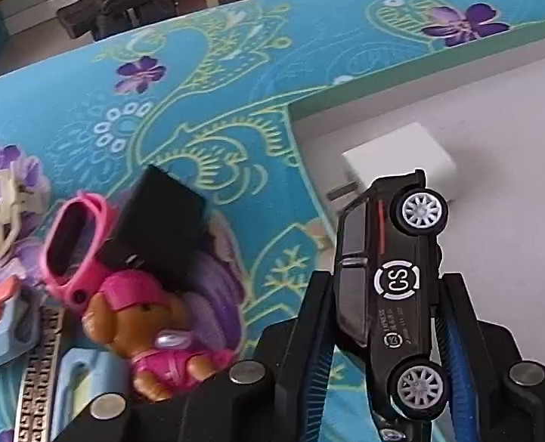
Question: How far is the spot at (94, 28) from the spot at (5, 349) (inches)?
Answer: About 46.3 in

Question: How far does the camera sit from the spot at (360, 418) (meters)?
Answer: About 0.173 m

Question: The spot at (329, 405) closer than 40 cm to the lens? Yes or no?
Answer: Yes

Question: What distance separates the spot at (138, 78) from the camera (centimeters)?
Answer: About 33.1 cm

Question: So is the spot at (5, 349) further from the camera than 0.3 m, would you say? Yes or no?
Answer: No

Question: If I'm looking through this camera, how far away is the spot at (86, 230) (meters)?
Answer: About 0.261 m

